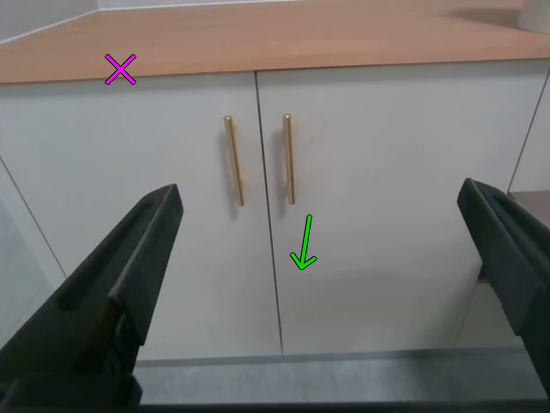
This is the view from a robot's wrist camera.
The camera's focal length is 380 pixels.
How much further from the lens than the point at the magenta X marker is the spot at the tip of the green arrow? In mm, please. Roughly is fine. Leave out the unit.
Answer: 192
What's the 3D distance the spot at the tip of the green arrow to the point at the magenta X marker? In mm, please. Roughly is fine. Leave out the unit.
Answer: 390
